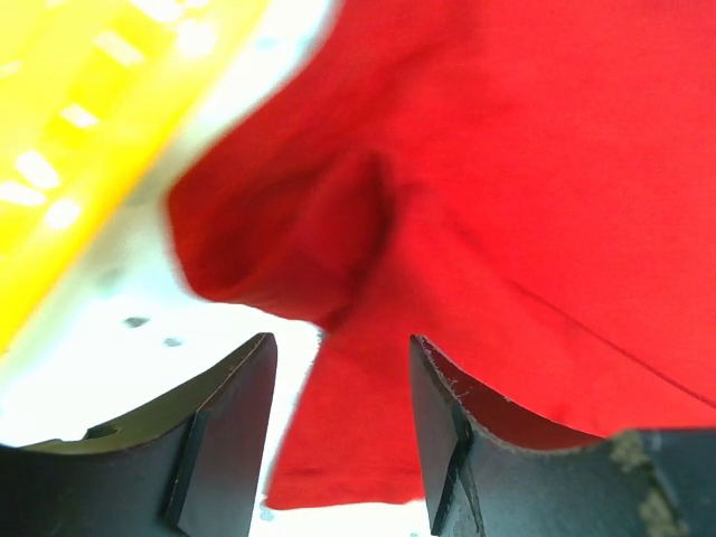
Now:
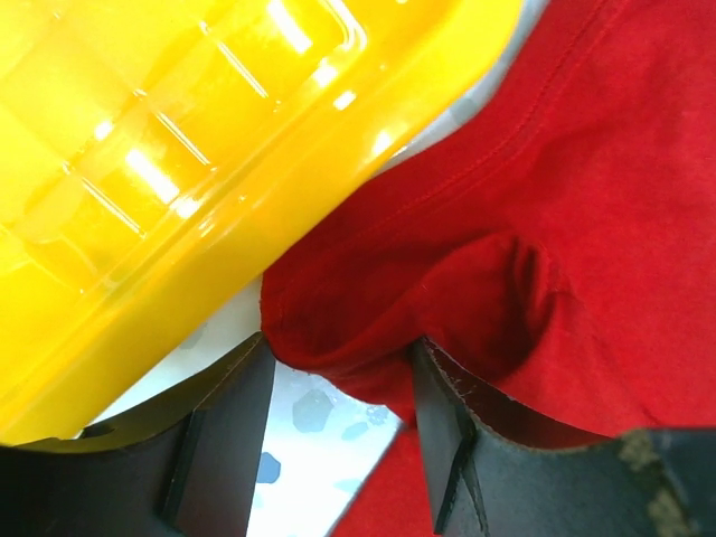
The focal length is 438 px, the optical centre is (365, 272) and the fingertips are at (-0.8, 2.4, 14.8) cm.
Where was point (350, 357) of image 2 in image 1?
[259, 283]
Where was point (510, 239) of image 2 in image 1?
[370, 157]
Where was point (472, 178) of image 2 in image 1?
[324, 107]
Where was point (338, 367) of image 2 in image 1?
[250, 294]
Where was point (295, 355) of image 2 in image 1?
[210, 288]
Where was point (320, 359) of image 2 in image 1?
[232, 289]
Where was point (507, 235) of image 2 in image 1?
[366, 153]
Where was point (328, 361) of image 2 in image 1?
[240, 290]
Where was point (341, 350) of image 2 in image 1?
[250, 278]
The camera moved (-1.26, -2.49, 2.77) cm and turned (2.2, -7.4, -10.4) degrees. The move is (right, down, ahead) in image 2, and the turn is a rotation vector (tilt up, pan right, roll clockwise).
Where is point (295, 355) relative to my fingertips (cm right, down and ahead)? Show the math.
In image 1: (210, 288)
Lens distortion: small
With the camera's turn undone = (210, 288) rotated by (-2.2, 7.4, 10.4) degrees = (269, 282)
Parallax in y = 282 - 355 = -73 px
Pixels from centre = 282 - 272 = 10 px
Depth = (focal length * move down - pixels from centre * move ahead) / parallax = (438 * (-2.49) - 10 * 2.77) / (-73) = (-1090.62 - 27.7) / (-73) = -1118.32 / (-73) = 15.3 cm
Right of the camera = (x - centre x) * depth / focal length = (295 - 365) * 15.3 / 438 = -2.4 cm
Down from the camera = (y - centre y) * depth / focal length = (355 - 272) * 15.3 / 438 = 2.9 cm
Offset = (right, down, depth) - fingertips = (-2.4, 2.9, 15.3) - (-0.8, 2.4, 14.8) = (-1.6, 0.5, 0.5) cm
Between the fingers? yes
